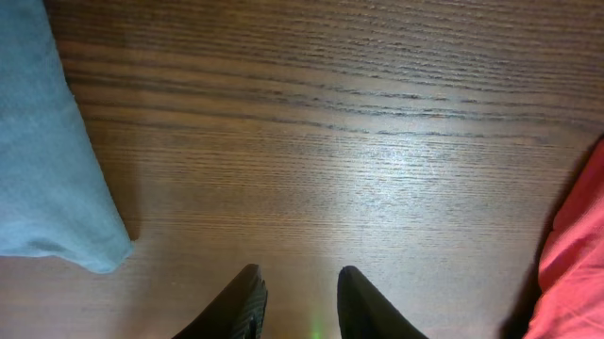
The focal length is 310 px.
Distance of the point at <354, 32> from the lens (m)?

That's 0.126 meters.

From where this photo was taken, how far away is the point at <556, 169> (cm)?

It's about 17.7 centimeters away.

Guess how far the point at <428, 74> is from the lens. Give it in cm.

Its depth is about 13.8 centimeters.

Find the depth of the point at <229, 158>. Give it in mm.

I'd estimate 162 millimeters.

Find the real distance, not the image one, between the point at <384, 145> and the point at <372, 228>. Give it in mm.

Just about 65 millimeters.

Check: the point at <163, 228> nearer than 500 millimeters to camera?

Yes.

